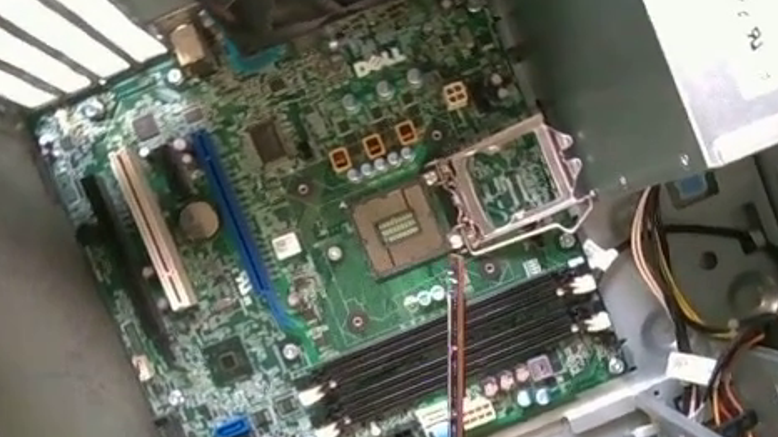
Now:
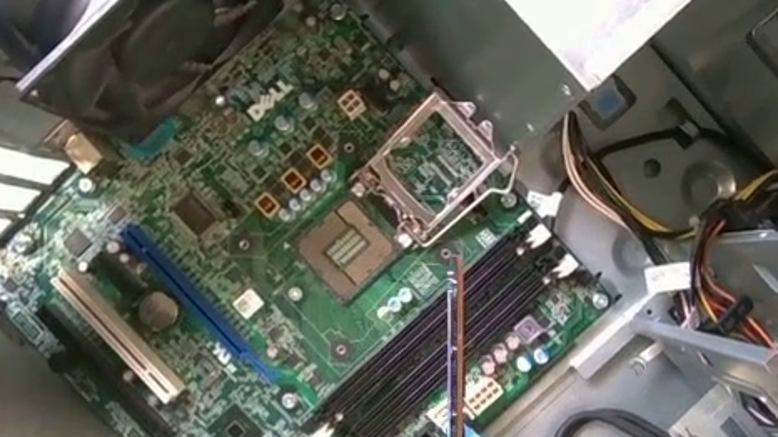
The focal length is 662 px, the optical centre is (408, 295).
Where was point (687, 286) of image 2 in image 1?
[703, 381]
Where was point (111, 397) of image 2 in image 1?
[122, 286]
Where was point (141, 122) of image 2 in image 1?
[259, 37]
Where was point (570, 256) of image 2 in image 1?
[605, 313]
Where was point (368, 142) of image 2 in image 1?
[456, 137]
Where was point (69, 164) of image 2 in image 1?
[167, 50]
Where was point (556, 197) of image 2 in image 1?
[611, 254]
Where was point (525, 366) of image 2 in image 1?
[524, 400]
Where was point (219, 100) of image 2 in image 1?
[332, 45]
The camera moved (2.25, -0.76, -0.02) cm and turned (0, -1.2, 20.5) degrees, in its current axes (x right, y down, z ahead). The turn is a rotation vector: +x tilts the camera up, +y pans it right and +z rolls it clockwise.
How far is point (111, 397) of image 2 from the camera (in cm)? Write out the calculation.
Match in image 1: (122, 286)
Lens distortion: small
Corrected for the turn = (122, 286) rotated by (0, 1.2, -20.5) degrees = (153, 383)
Shift in x = 153 - 111 = 42 px
Pixels from centre = 153 - 408 = -255 px
Depth = (focal length * move right - pixels from centre * move ahead) / shift = (662 * 2.25 - (-255) * (-0.02)) / 42 = (1489.5 - 5.1) / 42 = 1484.4 / 42 = 35.3 cm
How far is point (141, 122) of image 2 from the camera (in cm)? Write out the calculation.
Match in image 1: (259, 37)
Lens distortion: small
Corrected for the turn = (259, 37) rotated by (0, 1.2, -20.5) degrees = (193, 104)
Shift in x = 193 - 141 = 52 px
Pixels from centre = 193 - 408 = -215 px
Depth = (focal length * move right - pixels from centre * move ahead) / shift = (662 * 2.25 - (-215) * (-0.02)) / 52 = (1489.5 - 4.3) / 52 = 1485.2 / 52 = 28.6 cm
